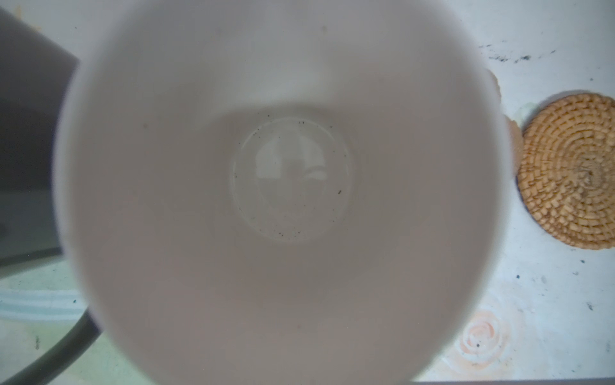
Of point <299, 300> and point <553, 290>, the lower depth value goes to point <299, 300>.
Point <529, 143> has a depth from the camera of 15.9 centimeters.
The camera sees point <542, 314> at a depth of 15.7 centimeters.
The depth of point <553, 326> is 15.7 centimeters.
